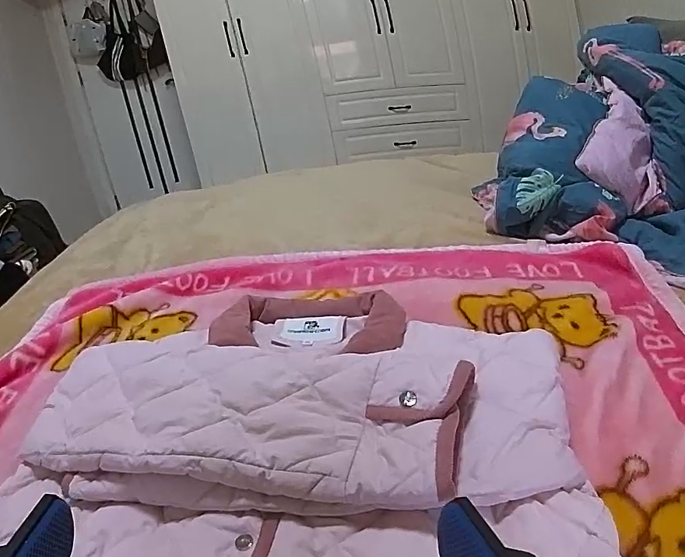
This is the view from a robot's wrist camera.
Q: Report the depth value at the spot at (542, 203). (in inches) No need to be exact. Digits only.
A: 34
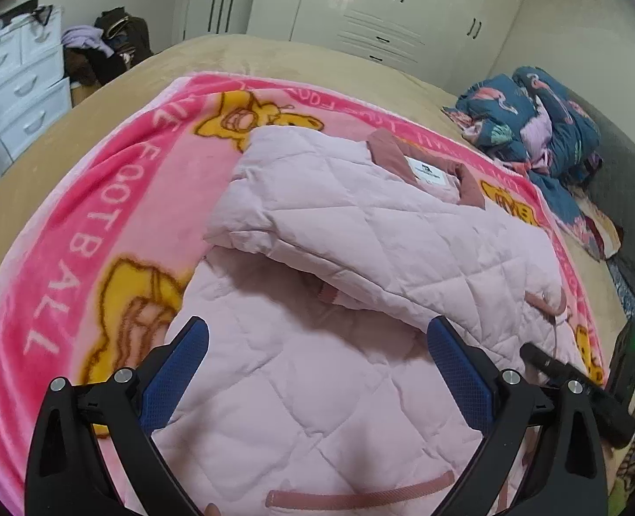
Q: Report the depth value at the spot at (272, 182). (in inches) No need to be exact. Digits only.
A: 9
